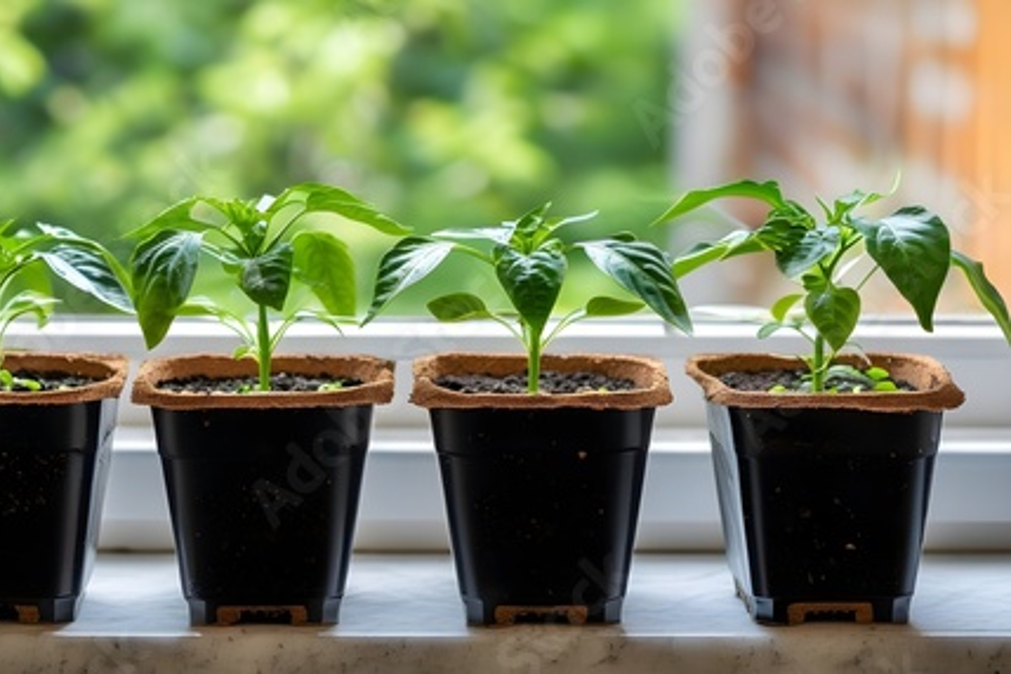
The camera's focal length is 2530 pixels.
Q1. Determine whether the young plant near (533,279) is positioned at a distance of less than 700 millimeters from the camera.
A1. no

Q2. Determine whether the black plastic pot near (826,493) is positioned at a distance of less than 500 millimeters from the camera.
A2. no

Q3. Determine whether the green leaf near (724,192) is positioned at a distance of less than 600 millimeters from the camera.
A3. no

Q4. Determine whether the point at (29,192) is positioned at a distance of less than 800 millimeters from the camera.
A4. no

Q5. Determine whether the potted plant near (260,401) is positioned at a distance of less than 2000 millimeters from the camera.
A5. yes

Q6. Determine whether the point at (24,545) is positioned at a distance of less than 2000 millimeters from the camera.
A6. yes

